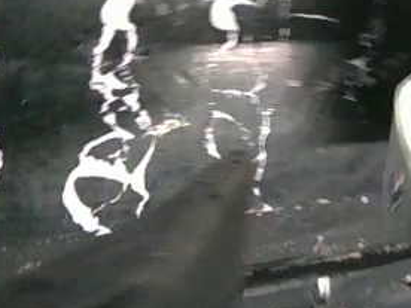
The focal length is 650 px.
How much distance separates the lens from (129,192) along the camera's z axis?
0.224 meters

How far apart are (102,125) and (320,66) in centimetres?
7.5

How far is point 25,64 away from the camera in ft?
0.659

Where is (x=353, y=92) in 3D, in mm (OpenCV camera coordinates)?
(54, -22, 228)

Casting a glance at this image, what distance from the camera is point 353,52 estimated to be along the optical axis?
0.222m

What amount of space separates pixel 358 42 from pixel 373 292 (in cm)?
11.0

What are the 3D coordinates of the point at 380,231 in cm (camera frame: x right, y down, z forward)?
(7.1, 3.2, 25.7)

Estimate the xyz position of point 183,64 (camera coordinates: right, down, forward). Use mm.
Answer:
(-6, -29, 211)

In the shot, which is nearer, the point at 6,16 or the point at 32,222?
the point at 6,16

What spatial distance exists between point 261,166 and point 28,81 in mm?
81

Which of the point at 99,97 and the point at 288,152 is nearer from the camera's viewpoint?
the point at 99,97

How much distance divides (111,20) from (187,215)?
0.356 feet

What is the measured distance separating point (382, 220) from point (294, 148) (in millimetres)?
54

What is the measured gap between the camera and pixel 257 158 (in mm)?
230

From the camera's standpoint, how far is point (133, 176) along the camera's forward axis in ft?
0.729

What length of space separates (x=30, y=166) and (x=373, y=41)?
120mm

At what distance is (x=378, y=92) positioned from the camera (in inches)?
9.09

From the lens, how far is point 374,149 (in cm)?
24.0

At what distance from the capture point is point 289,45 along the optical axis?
0.710ft

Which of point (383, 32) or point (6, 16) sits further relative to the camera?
point (383, 32)

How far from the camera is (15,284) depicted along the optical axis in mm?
85
